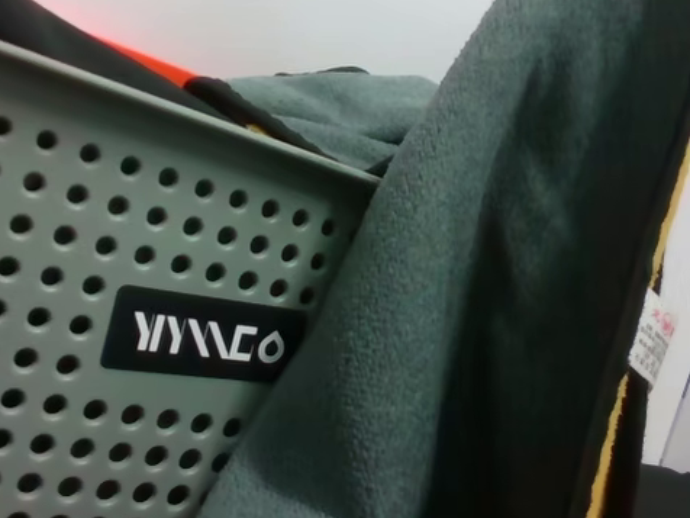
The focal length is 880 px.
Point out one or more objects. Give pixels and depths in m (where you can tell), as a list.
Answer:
- box wall (0, 396): 0.208 m
- grey towel (508, 253)

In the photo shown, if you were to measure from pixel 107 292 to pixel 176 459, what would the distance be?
52 millimetres

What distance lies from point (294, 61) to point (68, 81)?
35.4cm

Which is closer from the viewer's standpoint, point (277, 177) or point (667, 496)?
point (277, 177)

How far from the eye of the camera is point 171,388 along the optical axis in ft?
0.762

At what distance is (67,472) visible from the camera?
222 millimetres

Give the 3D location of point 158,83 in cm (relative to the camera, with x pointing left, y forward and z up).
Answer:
(5.0, 23.3, 4.7)

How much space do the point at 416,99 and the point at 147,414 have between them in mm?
225

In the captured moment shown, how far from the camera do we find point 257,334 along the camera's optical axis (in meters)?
0.243

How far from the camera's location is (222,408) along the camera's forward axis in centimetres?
24.4

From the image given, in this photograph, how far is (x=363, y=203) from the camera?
0.829ft

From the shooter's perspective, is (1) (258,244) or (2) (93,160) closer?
(2) (93,160)

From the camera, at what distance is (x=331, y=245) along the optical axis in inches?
9.93

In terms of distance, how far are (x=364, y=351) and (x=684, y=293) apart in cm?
71.8

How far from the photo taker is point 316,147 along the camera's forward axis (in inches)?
12.46

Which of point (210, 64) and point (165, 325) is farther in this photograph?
point (210, 64)

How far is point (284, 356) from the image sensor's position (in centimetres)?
25.1

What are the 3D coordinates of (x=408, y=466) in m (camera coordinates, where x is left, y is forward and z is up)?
(-0.016, 0.223, -0.052)
